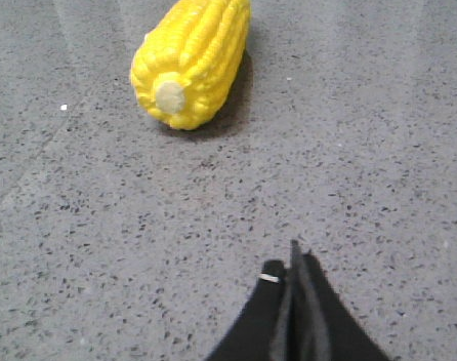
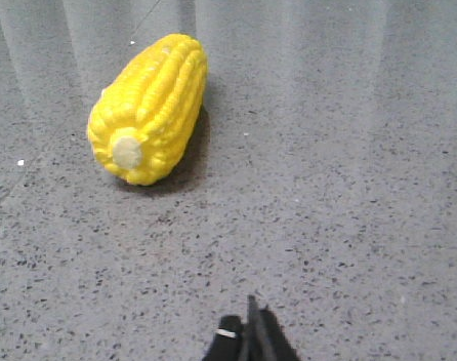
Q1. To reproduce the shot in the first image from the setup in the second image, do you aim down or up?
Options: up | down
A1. down

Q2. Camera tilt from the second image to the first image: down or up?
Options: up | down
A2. down

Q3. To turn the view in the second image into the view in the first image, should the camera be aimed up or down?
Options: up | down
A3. down

